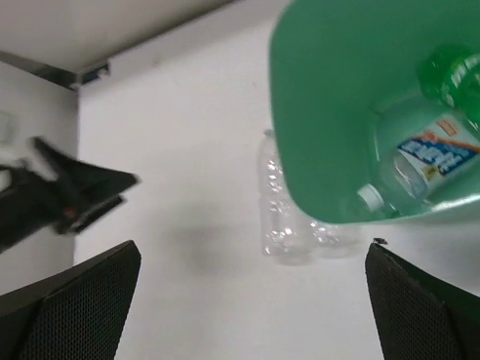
[INFO] distance from fingertips to the green bottle located at (477,82) (inches): 12.0
[INFO] the blue-red label bottle located at (425,165) sideways distance from gripper (inches; positive means right): +6.8
[INFO] the blue-red label bottle located at (425,165) forward separation from the fingertips along the gripper's axis (inches): 8.1
